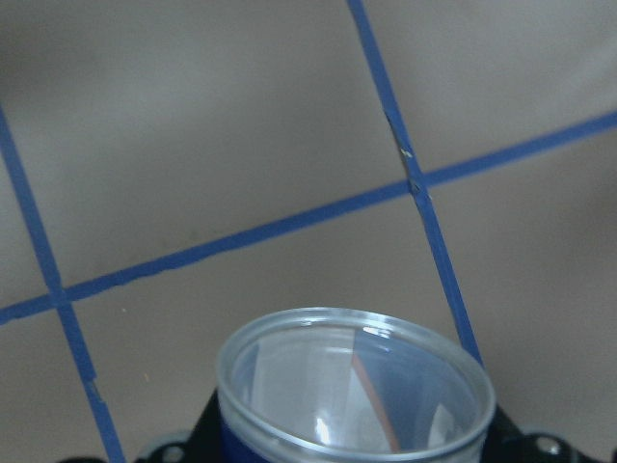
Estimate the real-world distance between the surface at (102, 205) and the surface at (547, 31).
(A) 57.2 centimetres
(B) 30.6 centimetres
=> (B)
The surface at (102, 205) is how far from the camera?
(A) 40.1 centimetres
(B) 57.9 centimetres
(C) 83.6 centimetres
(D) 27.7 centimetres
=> (D)
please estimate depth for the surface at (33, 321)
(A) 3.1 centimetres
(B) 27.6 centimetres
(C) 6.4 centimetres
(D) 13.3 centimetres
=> (B)
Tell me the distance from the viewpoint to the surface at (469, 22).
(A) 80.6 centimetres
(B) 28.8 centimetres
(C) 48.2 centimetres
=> (B)
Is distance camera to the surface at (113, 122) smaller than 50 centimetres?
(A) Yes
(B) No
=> (A)
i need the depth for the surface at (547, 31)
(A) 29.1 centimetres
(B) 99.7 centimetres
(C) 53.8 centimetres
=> (A)
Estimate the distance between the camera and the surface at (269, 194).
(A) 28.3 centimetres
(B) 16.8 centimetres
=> (A)
